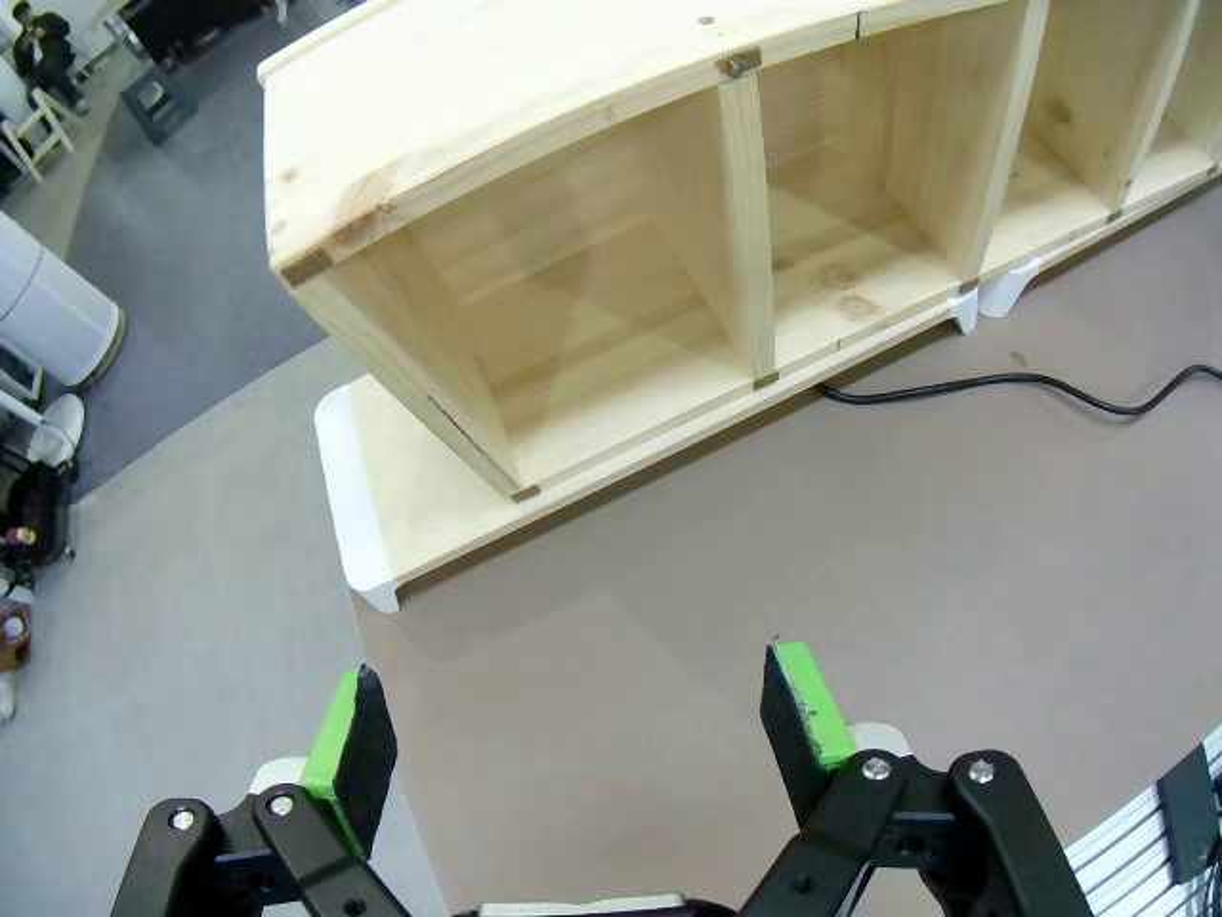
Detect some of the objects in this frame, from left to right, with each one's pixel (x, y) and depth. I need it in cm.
1. white cylindrical bin: [60, 319], 152.9 cm
2. gray stool: [159, 106], 246.6 cm
3. wooden cubby shelf: [564, 251], 55.1 cm

